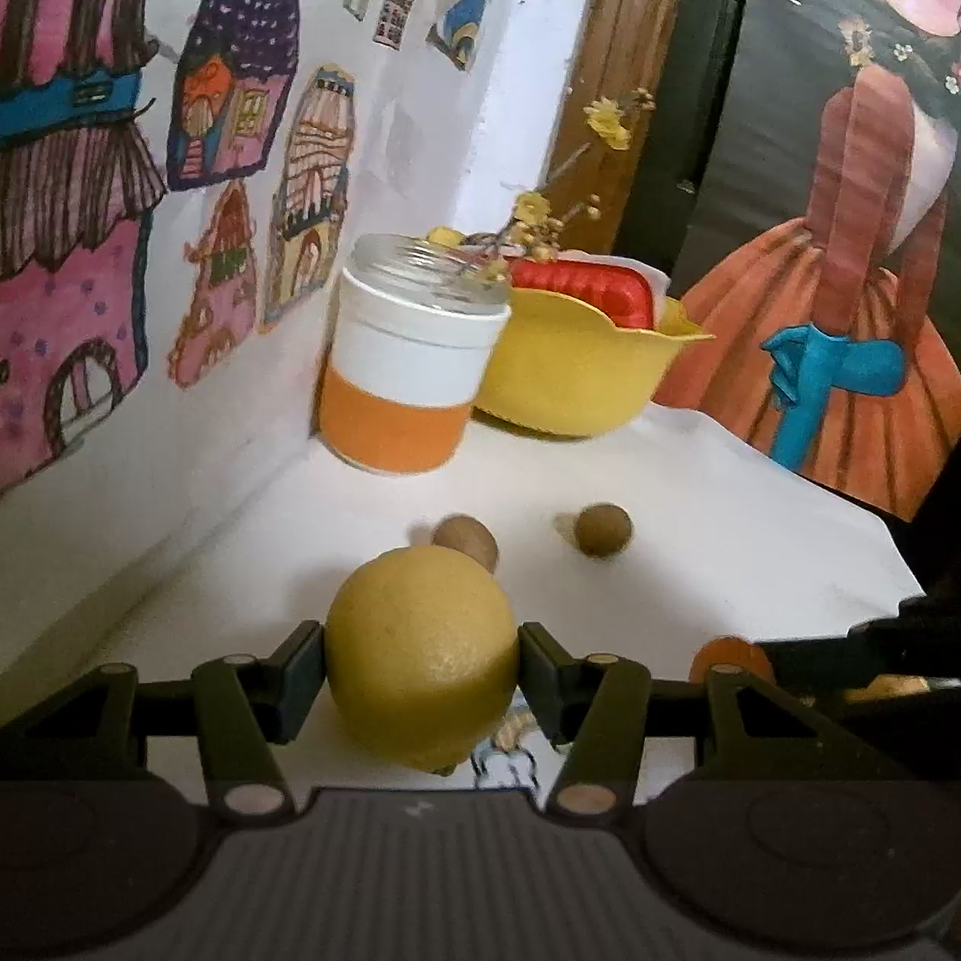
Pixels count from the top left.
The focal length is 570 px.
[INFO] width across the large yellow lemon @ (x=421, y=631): 4.8 cm
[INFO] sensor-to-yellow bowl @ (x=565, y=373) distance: 31.8 cm
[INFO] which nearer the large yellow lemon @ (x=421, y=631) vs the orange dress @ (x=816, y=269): The large yellow lemon
